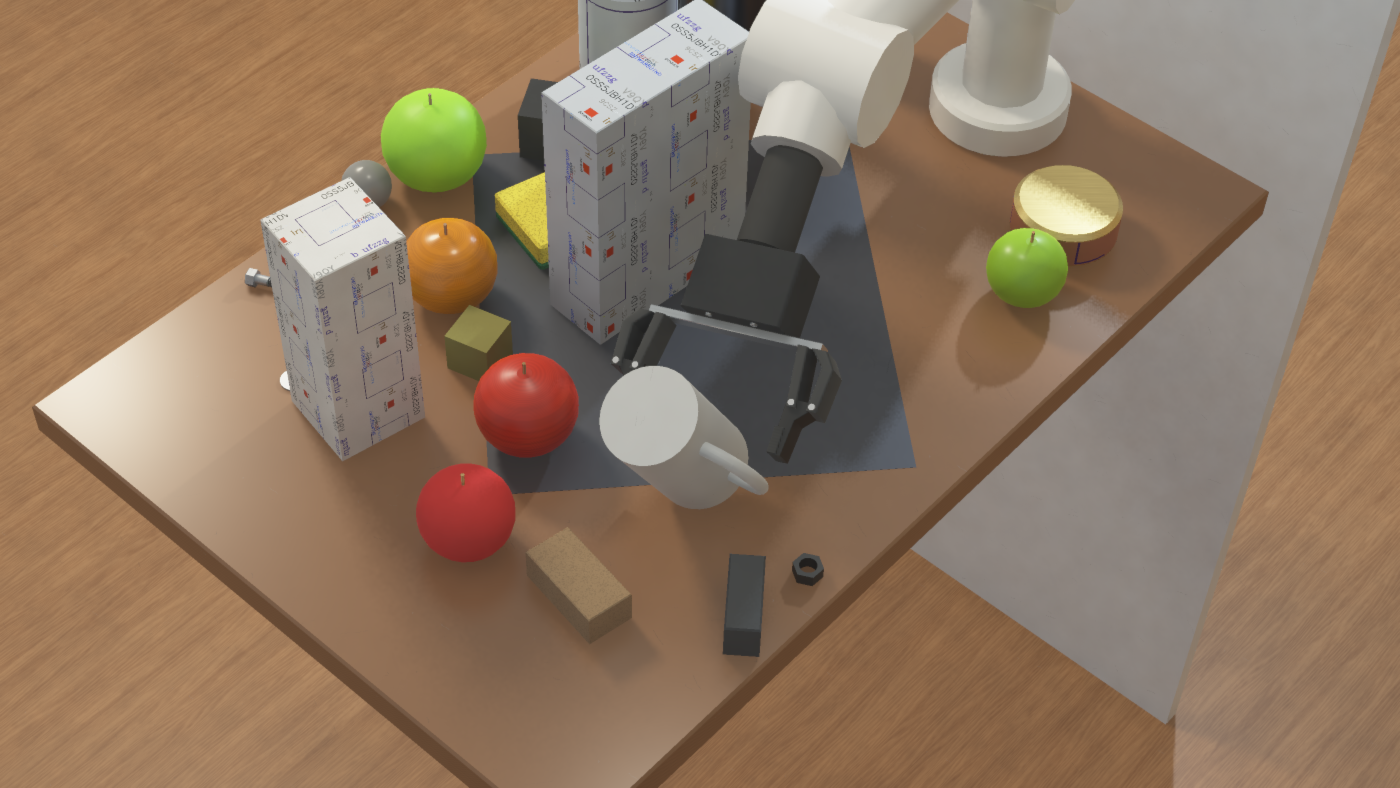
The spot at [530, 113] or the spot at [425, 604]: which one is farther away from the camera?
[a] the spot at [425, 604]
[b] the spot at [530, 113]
b
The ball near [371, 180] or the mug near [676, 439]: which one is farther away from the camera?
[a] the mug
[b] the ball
b
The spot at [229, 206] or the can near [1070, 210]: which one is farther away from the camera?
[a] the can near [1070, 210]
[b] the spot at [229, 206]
b
